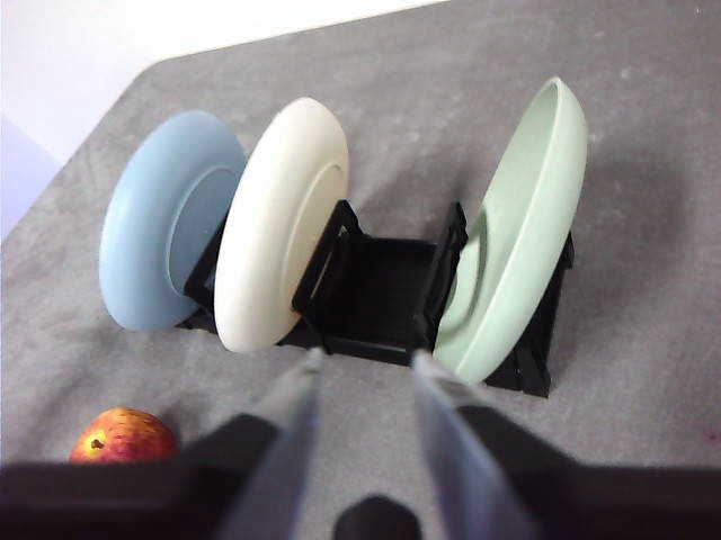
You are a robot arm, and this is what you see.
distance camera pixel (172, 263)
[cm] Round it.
I'd say 41 centimeters.
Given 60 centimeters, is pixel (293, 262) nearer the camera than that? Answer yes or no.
yes
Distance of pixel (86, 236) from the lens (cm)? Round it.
About 70 centimeters.
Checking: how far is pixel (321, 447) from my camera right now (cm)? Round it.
Around 38 centimeters.
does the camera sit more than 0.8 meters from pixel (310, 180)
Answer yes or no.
no
